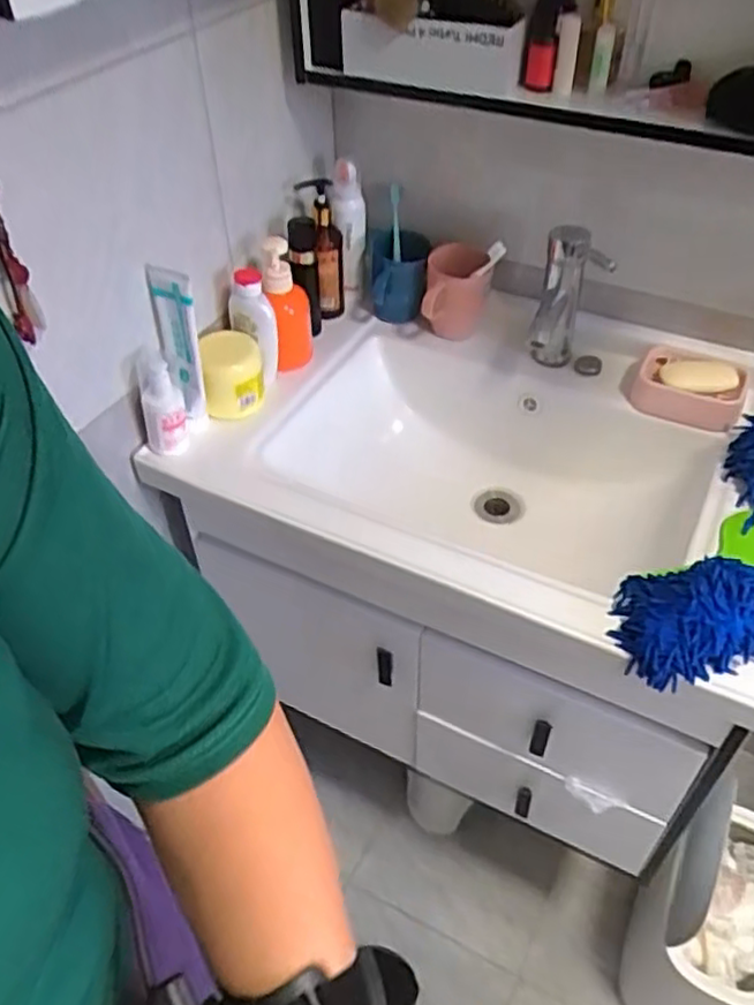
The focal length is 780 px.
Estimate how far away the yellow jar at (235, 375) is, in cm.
91.6
